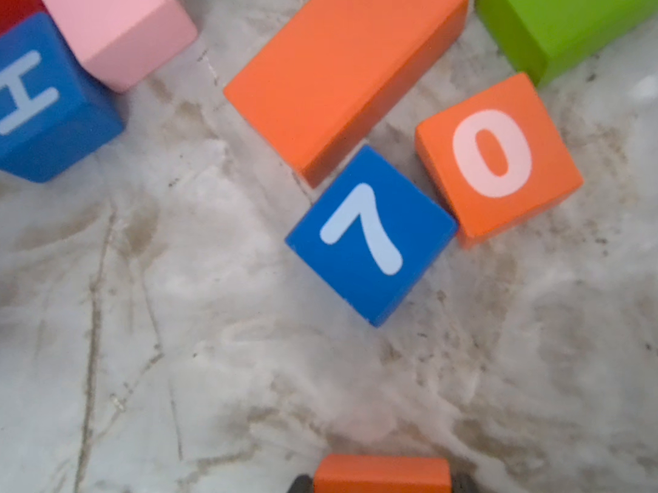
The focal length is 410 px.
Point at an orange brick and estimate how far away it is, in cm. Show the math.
Position in the image: (491, 149)
Edge pixels: (467, 100), (526, 219)
Size in the image = √((526 − 467)² + (219 − 100)²) = 133 px
Actual size ≈ 2.9 cm
Distance = focal length × actual size / size in the image = 410 × 2.9 / 133 = 8.9 cm
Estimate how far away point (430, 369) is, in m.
0.103
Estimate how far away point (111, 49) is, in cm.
10.6
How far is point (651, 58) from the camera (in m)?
0.110
